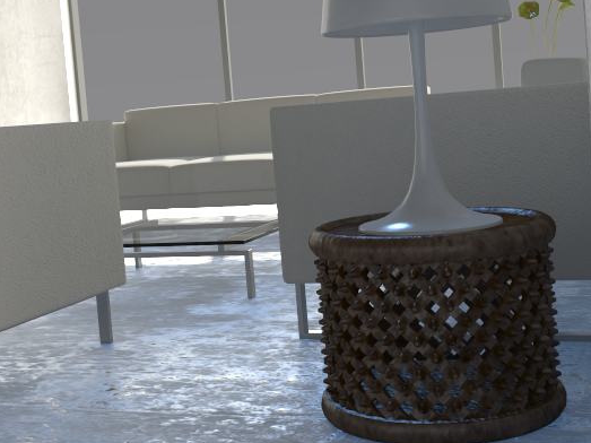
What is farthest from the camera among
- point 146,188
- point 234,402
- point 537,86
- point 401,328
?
point 146,188

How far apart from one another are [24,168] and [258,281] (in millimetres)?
1357

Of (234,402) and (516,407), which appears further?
(234,402)

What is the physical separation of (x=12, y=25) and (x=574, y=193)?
6.42m

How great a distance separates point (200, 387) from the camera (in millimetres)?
2180

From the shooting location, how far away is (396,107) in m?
2.34

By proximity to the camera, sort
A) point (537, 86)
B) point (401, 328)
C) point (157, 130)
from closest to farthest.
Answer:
point (401, 328), point (537, 86), point (157, 130)

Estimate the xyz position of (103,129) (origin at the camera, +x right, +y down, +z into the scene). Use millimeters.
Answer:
(-496, -238, 2567)

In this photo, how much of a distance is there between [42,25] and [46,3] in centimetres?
17

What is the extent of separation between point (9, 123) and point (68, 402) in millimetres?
6166

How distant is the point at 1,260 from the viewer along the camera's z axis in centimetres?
216

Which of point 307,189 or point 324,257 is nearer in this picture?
point 324,257

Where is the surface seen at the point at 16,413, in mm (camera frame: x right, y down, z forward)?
(-579, 397, 2084)

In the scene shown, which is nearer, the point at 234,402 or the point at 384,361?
the point at 384,361

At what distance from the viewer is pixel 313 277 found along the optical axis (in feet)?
8.11

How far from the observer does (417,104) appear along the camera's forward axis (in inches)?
72.5

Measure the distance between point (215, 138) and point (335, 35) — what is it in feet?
11.4

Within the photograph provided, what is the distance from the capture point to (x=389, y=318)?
1707 mm

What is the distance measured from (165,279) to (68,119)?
4370mm

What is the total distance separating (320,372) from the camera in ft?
7.31

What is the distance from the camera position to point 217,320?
113 inches

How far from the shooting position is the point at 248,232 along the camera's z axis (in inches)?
131

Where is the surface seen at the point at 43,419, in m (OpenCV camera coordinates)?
(-0.51, 0.40, 2.02)
